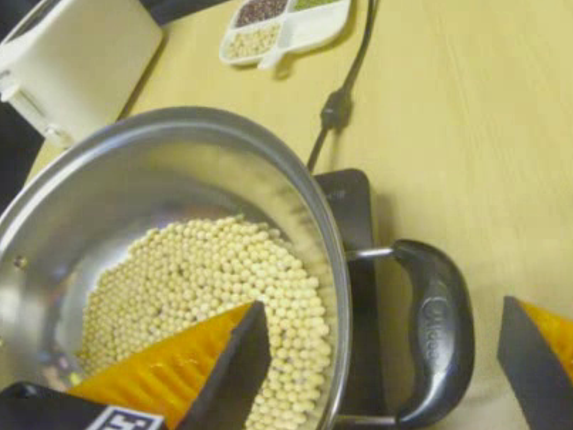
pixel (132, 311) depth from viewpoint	28 cm
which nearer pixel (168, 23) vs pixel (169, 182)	Pixel (169, 182)
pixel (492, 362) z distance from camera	23 cm
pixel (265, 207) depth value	25 cm
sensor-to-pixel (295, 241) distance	24 cm
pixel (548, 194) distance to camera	26 cm
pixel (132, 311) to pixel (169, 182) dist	10 cm
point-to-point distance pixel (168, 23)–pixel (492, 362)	65 cm
